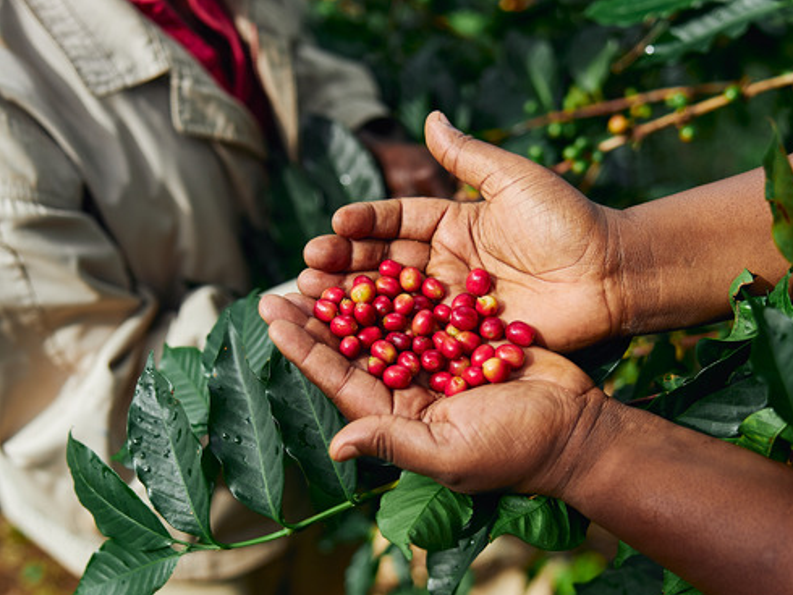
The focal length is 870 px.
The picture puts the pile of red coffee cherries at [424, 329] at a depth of 53.4 cm.
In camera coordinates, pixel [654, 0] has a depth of 57.3 cm.
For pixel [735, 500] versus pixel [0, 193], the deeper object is pixel [0, 193].
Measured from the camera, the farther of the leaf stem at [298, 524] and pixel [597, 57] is pixel [597, 57].
